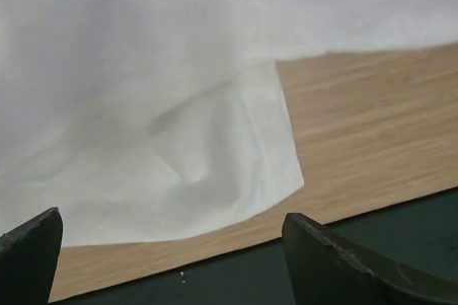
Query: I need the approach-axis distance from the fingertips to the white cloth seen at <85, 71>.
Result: Close to 3.6 inches.
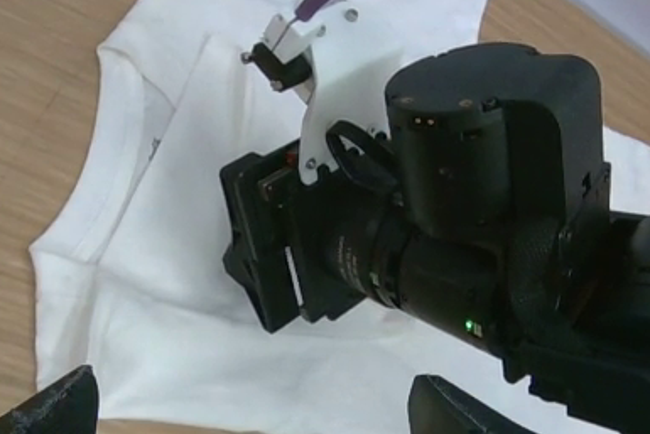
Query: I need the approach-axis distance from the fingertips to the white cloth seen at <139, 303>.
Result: Close to 6.9 inches.
